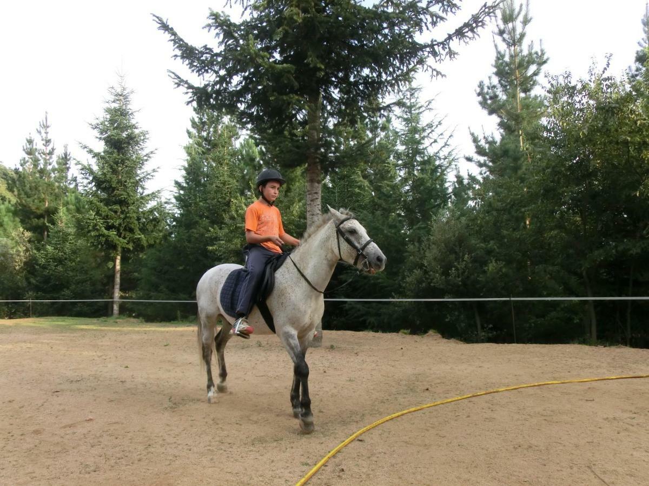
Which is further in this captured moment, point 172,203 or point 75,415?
point 172,203

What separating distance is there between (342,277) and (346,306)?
1158 mm

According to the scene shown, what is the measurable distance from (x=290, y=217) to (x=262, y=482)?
54.2ft

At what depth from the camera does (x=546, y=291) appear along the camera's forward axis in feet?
44.9

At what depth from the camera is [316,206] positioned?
10766mm

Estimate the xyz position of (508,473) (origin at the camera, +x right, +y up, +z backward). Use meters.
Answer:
(1.37, -1.72, -3.34)

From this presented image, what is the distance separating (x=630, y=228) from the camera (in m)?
12.2

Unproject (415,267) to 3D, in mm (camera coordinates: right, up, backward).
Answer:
(3180, -859, -15641)

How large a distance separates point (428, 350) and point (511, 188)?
768 centimetres

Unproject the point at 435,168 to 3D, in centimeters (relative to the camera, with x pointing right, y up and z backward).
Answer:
(468, 315, -1897)

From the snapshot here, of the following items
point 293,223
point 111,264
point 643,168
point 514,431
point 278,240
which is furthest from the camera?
point 111,264

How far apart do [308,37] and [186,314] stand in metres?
17.2

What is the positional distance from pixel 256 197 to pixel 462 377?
53.3 ft

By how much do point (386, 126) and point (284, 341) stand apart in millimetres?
10234

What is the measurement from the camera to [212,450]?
3980 mm

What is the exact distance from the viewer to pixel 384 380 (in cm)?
692

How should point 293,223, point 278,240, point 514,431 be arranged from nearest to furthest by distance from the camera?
point 514,431
point 278,240
point 293,223

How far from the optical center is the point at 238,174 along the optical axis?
958 inches

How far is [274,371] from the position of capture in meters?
7.78

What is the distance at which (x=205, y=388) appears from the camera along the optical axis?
6488mm

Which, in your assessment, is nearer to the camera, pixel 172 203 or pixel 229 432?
pixel 229 432

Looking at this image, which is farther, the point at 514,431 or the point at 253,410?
the point at 253,410

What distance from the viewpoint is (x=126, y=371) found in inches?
308
